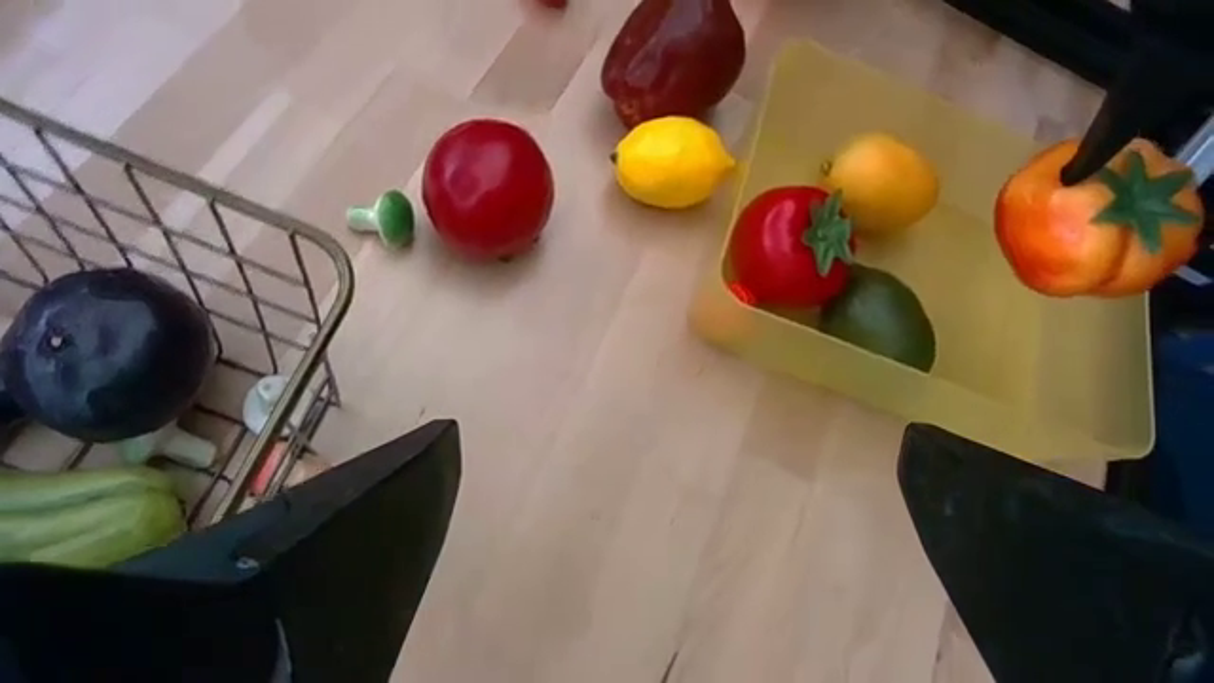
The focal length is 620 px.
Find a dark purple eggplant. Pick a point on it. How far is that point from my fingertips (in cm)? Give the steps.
Where the fingertips would meet: at (669, 455), depth ≈ 11.0 cm
Dark purple eggplant: at (105, 351), depth ≈ 22.4 cm
Forward = object depth − fingertip depth = 22.4 − 11.0 = 11.4 cm
Right of the fingertips ≈ -19.7 cm
Down from the fingertips ≈ -1.8 cm
Straight-line distance = √(forward² + right² + down²) = √(11.4² + (-19.7)² + (-1.8)²) = 22.8 cm
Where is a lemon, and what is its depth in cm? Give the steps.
Position in the image: (674, 160)
Edges: (634, 198), (707, 126)
Size in the image = √((707 − 634)² + (198 − 126)²) = 103 px
True size ≈ 5.8 cm
Depth = focal length × true size ÷ size in the image = 620 × 5.8 ÷ 103 = 34.9 cm
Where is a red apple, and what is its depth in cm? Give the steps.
Position in the image: (488, 183)
Edges: (487, 118), (487, 260)
Size in the image = 260 − 118 = 142 px
True size ≈ 7.2 cm
Depth = focal length × true size ÷ size in the image = 620 × 7.2 ÷ 142 = 31.4 cm
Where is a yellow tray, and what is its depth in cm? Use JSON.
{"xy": [1063, 382], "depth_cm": 38.9}
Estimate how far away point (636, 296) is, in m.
0.36
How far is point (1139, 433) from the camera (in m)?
0.33
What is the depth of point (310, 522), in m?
0.07
